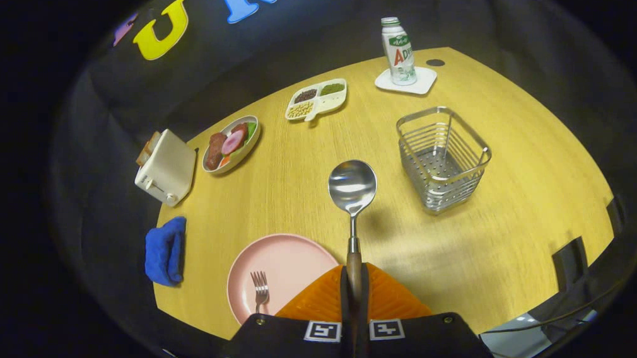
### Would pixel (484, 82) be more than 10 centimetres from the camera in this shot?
Yes

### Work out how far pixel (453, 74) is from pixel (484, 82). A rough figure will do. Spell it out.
Nine centimetres

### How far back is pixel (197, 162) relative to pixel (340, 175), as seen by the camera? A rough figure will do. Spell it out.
Forty centimetres

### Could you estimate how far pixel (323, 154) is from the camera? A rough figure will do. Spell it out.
Thirty-six centimetres

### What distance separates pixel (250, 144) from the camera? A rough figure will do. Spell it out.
Forty-six centimetres

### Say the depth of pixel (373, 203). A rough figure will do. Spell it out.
Twenty-seven centimetres

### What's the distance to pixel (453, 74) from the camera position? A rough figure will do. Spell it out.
Thirty-five centimetres

